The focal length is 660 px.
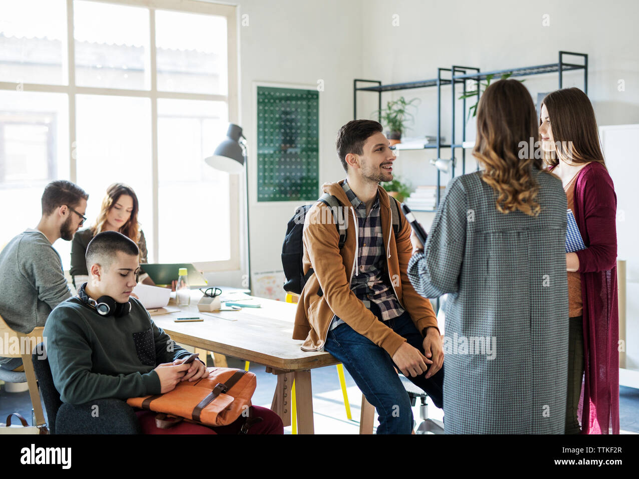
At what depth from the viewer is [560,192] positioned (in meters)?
1.86

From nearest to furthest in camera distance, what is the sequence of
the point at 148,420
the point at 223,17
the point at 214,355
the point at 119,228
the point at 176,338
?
the point at 148,420 → the point at 176,338 → the point at 119,228 → the point at 214,355 → the point at 223,17

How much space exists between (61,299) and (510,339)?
2.10 m

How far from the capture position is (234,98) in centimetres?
549

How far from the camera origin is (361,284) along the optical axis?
2.56 meters

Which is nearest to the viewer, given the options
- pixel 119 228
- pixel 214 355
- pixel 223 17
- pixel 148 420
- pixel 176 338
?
pixel 148 420

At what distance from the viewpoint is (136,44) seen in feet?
16.5

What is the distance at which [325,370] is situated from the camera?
16.3 ft

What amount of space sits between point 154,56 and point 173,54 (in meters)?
0.18

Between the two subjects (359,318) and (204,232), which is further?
(204,232)

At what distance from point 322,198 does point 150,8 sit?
3.24m

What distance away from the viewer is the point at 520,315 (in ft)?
5.92

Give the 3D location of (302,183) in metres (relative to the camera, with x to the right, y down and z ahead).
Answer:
(-0.15, -0.50, 5.87)

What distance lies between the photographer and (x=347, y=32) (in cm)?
605

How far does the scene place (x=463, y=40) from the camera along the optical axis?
5337 mm

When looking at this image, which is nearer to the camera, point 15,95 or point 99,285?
point 99,285

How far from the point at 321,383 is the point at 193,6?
10.1 ft

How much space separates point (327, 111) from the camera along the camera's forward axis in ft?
19.6

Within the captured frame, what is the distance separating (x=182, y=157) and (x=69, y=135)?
0.89 metres

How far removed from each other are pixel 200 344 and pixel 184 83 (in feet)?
9.95

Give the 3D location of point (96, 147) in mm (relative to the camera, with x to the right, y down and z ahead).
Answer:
(-1652, -686, 4938)

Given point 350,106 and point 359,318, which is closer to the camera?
point 359,318

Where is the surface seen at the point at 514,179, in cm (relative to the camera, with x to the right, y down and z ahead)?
(52, -16, 177)
